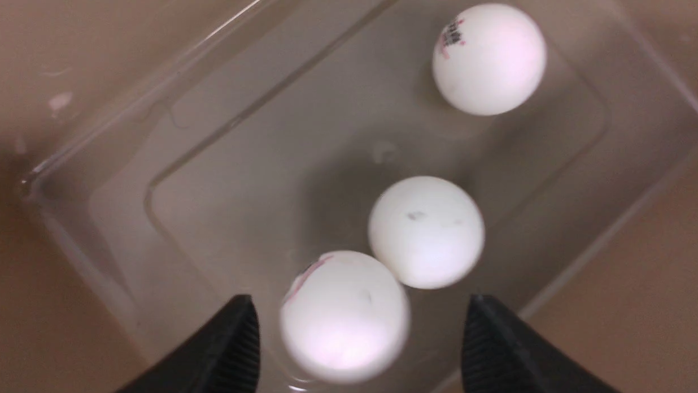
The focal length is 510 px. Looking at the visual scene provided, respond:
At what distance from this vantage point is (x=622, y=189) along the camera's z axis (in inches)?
8.60

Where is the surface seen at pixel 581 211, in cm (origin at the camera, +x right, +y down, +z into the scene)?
(9.8, 0.6, 21.5)

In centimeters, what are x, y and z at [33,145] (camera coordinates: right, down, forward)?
(-11.4, -1.9, 18.6)

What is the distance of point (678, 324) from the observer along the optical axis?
15.3 centimetres

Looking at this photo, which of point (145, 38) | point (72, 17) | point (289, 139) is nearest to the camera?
point (72, 17)

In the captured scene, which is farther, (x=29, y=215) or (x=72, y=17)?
(x=29, y=215)

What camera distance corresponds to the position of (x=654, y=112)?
0.225 meters

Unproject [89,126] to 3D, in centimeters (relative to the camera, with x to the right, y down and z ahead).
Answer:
(-10.1, -2.7, 20.0)

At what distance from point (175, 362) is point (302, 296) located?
0.079 m

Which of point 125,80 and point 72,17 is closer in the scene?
point 72,17

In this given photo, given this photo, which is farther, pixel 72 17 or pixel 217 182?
pixel 217 182

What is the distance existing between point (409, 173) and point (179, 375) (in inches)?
5.71

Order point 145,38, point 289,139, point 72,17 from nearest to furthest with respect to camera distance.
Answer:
point 72,17
point 145,38
point 289,139

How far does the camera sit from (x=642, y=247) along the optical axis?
0.197 meters

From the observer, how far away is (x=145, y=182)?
20.1 cm

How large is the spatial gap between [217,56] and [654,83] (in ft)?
0.621

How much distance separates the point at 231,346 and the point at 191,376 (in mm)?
13

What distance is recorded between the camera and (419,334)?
20.2 cm

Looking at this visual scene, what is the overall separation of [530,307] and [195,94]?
16.1 cm

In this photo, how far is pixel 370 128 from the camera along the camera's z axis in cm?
21.2

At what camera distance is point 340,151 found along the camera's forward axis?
210mm

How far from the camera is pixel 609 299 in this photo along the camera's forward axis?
184mm

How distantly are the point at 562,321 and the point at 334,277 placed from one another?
0.092 meters
